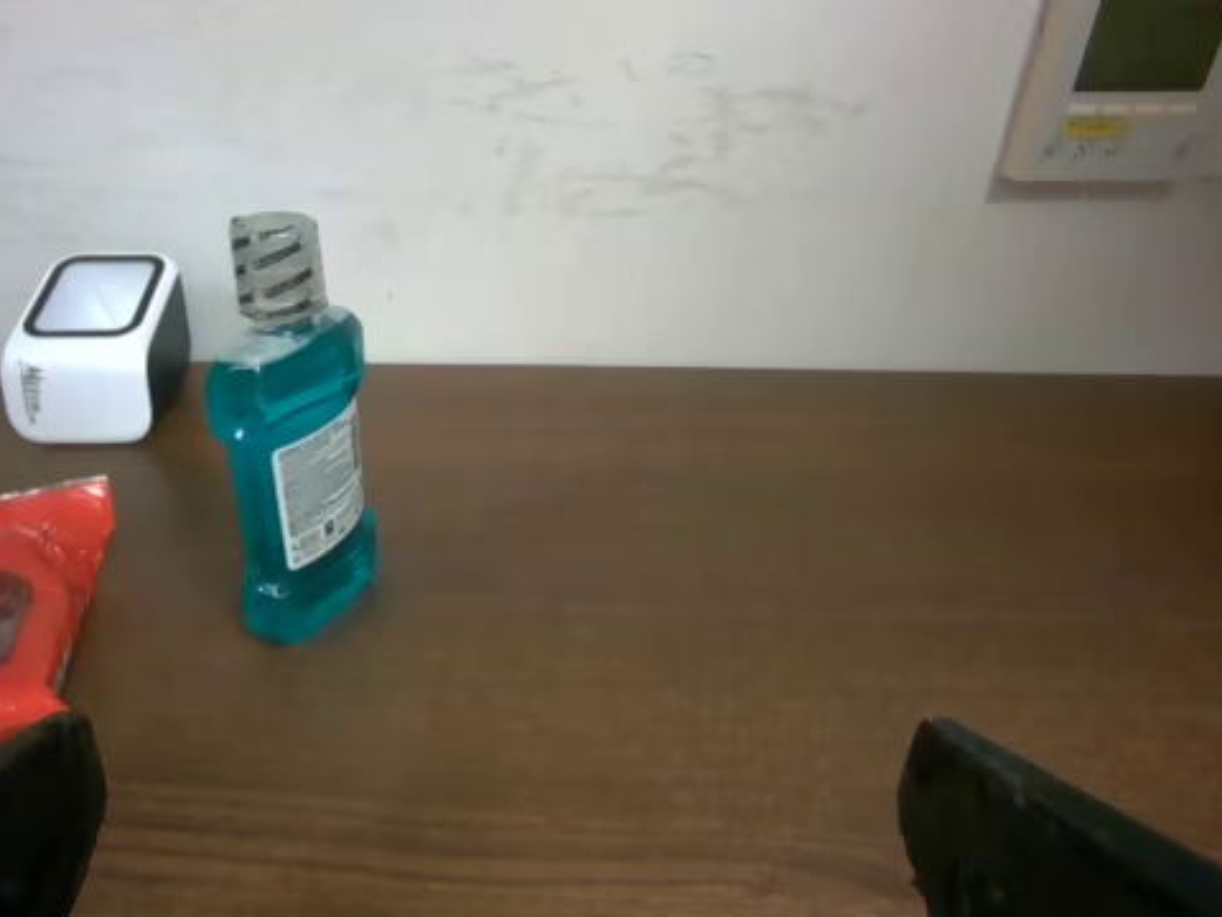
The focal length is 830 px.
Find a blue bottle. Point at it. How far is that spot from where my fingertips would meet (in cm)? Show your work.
Where the fingertips would meet: at (495, 759), depth ≈ 9.5 cm
Blue bottle: at (286, 378), depth ≈ 30.1 cm
Forward = object depth − fingertip depth = 30.1 − 9.5 = 20.6 cm
Right of the fingertips ≈ -7.6 cm
Down from the fingertips ≈ -6.3 cm
Total distance = √(forward² + right² + down²) = √(20.6² + (-7.6)² + (-6.3)²) = 22.8 cm
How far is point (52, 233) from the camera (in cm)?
59.7
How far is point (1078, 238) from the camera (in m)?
0.571
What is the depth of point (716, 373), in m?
0.620
